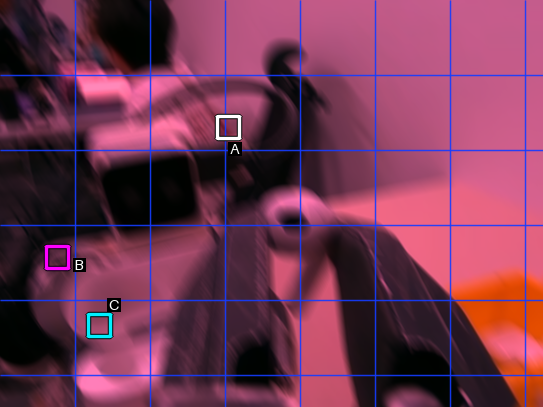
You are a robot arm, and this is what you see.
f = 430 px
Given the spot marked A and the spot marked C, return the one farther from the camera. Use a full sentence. Depth comparison of the spot marked A and the spot marked C: the farther is the spot marked A.
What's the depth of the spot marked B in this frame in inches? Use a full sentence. From where the picture was taken, the spot marked B is about 11.5in away.
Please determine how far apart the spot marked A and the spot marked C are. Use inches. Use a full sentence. Between the spot marked A and the spot marked C, the distance is 47.5in.
